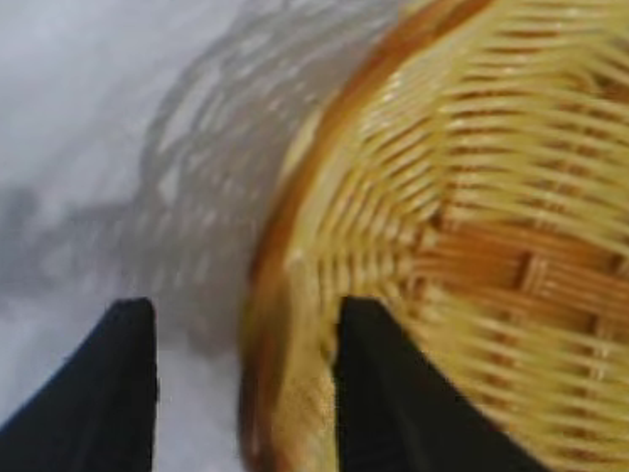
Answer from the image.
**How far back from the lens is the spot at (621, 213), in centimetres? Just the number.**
17.2

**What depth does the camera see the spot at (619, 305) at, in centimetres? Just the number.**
17.6

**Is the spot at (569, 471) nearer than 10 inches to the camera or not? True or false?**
true

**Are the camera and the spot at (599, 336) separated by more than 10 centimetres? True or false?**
true

